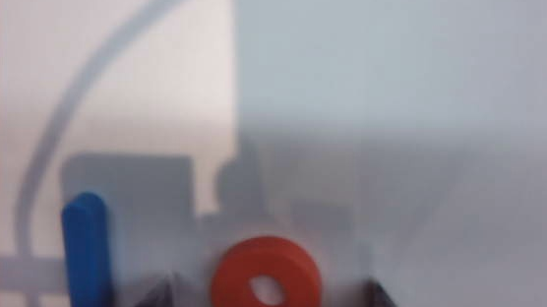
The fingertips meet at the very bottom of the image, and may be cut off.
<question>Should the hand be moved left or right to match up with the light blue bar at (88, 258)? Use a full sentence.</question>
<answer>With respect to the fingers, the light blue bar at (88, 258) is located on the left.</answer>
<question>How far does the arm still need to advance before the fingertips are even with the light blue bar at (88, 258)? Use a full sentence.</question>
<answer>Depth-wise, along the approach, the light blue bar at (88, 258) lies in front of the fingers by 0.6 cm.</answer>
